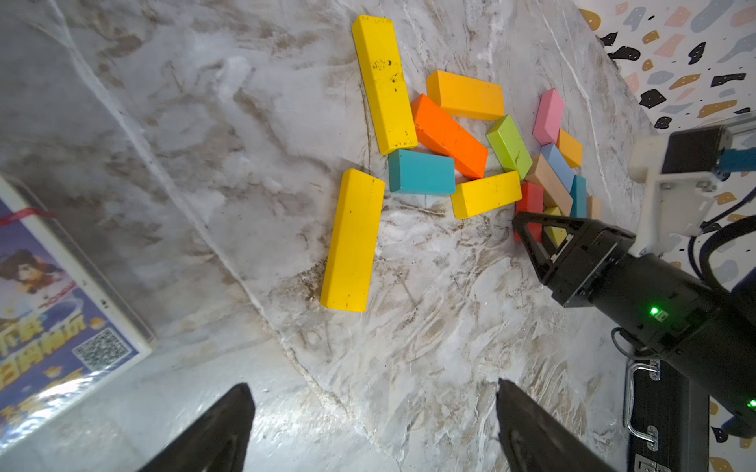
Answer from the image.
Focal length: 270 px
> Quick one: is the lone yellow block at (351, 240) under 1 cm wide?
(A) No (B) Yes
(A) No
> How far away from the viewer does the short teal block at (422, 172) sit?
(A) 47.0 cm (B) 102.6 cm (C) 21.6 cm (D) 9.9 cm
(C) 21.6 cm
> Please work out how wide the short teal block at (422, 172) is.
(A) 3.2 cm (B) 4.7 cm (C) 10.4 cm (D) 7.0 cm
(A) 3.2 cm
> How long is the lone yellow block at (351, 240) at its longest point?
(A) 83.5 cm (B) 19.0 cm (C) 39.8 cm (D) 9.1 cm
(D) 9.1 cm
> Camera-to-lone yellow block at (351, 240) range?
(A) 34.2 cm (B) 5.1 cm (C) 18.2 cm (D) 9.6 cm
(C) 18.2 cm
